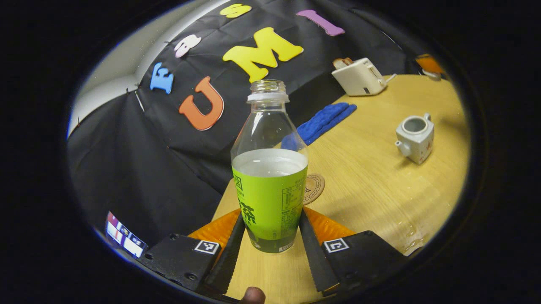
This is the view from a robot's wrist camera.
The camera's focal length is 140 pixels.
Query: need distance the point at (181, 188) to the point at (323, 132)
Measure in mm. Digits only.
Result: 838
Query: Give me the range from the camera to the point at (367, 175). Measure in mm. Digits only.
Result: 199
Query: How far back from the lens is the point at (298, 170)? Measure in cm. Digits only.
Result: 9
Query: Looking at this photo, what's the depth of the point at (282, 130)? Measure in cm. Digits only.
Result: 9
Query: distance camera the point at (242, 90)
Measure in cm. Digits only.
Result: 57
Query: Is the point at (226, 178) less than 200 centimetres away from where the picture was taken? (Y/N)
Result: Y.
